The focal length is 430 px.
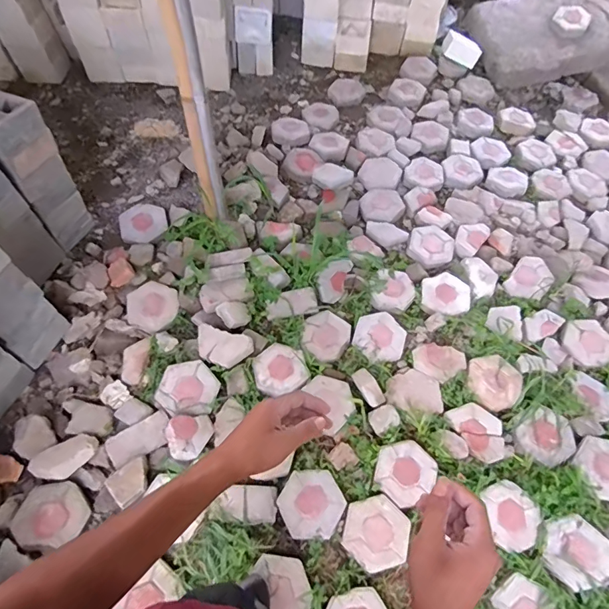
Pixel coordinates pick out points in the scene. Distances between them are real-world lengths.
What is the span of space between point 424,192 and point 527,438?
120.2 centimetres

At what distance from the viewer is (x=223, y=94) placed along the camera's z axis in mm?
2535

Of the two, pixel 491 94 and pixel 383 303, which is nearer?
pixel 383 303

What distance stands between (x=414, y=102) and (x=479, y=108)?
36.9 centimetres

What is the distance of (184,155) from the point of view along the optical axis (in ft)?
7.11

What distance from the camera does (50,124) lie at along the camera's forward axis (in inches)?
86.28

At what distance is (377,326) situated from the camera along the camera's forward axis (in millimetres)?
1705

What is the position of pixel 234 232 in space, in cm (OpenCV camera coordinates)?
(-30.0, -30.8, 183.5)

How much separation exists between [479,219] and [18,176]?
1893 mm

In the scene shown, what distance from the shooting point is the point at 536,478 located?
1435mm

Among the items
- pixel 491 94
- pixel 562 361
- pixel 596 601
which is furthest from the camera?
pixel 491 94

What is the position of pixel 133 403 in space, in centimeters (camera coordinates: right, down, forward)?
(-60.5, 34.8, 151.2)

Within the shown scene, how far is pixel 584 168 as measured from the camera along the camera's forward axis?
7.464 ft

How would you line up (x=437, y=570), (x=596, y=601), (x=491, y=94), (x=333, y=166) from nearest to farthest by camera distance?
(x=437, y=570) → (x=596, y=601) → (x=333, y=166) → (x=491, y=94)

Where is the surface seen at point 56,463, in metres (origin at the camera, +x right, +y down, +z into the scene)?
(-0.787, 0.503, 1.357)

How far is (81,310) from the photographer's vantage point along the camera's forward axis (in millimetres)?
1708

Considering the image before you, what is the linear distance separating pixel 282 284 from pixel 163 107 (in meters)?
1.36

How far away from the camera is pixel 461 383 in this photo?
5.263 feet

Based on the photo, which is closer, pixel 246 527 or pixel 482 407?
pixel 246 527

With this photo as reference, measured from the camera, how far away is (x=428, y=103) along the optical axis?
248.1 cm

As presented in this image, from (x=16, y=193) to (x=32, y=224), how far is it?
135 mm

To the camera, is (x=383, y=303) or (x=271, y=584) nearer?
(x=271, y=584)

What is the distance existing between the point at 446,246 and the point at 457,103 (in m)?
1.07
